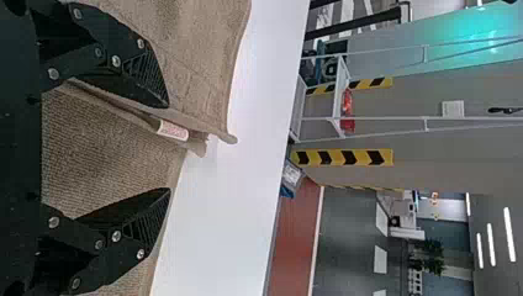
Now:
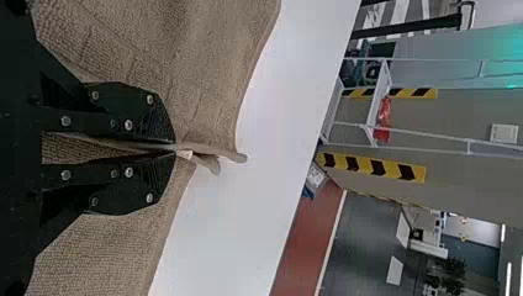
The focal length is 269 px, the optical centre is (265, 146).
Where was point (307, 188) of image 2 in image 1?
[285, 186]
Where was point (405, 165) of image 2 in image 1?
[373, 151]
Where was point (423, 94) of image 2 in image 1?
[380, 83]
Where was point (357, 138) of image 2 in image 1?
[325, 132]
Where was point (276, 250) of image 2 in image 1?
[267, 215]
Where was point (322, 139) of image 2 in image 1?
[293, 138]
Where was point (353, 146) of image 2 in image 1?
[323, 140]
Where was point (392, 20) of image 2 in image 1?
[342, 19]
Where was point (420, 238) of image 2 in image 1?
[397, 225]
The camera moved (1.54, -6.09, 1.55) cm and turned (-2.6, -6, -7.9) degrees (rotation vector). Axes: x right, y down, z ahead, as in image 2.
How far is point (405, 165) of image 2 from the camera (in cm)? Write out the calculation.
Same point in image 1: (373, 151)
Lens distortion: small
Corrected for the turn = (373, 151) rotated by (2.6, 6, 7.9) degrees = (406, 156)
Parallax in y = 156 − 165 = -9 px, too small to triangulate
Depth by eye ≈ 182.1 cm
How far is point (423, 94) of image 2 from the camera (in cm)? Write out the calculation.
Same point in image 1: (380, 83)
Lens distortion: small
Corrected for the turn = (380, 83) rotated by (2.6, 6, 7.9) degrees = (426, 86)
Parallax in y = 86 − 94 = -8 px, too small to triangulate
Depth by eye ≈ 196.8 cm
